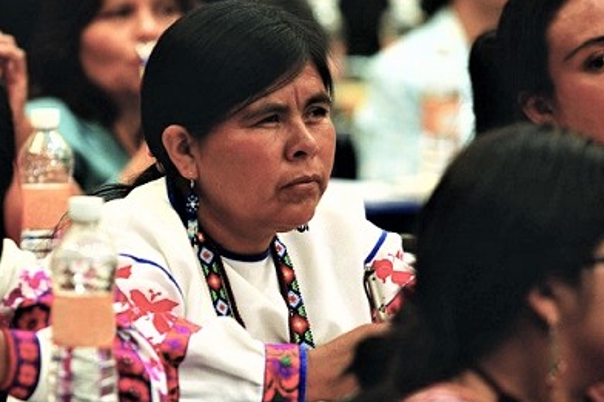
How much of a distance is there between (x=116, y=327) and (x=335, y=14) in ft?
40.0

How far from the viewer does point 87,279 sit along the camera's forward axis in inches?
197

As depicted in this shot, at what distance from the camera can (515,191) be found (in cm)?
382

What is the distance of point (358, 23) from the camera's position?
18.0 m

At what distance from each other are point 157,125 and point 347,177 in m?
7.89

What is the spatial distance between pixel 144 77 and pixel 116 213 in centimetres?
26

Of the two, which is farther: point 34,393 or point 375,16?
point 375,16

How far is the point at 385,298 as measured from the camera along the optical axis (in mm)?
6275

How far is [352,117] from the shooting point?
1572 centimetres

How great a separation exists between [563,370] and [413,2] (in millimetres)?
13400

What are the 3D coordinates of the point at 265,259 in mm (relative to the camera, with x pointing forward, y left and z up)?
(6101, 56, -90)

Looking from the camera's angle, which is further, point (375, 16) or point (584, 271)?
point (375, 16)

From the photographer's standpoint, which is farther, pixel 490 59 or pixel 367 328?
pixel 490 59

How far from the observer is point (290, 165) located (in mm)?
5829

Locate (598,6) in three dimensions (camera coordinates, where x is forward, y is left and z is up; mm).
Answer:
(6571, -491, 322)

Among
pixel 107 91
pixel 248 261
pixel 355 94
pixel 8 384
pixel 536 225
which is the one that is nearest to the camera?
pixel 536 225

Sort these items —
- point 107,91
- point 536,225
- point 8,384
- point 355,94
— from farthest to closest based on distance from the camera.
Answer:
point 355,94 → point 107,91 → point 8,384 → point 536,225

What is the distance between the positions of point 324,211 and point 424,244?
7.87 ft

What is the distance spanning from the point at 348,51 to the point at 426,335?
14105 mm

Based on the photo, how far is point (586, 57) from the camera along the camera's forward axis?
656 centimetres

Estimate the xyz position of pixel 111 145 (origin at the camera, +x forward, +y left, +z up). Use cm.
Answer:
(957, 46, 13)

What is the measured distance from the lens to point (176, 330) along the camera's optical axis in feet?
18.4

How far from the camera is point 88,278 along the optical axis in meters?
5.01
